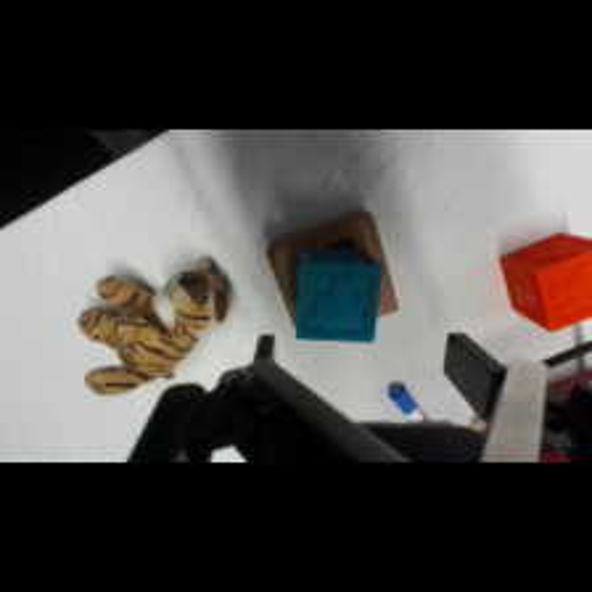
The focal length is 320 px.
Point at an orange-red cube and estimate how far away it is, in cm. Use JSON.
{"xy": [553, 278], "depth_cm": 24.8}
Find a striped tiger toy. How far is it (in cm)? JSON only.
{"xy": [149, 329], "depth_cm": 26.1}
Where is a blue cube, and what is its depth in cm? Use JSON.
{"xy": [339, 297], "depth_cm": 21.6}
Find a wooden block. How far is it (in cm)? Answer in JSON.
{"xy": [387, 294], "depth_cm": 26.6}
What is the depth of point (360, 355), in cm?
32.3
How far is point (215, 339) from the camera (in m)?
0.321
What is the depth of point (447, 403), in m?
0.339
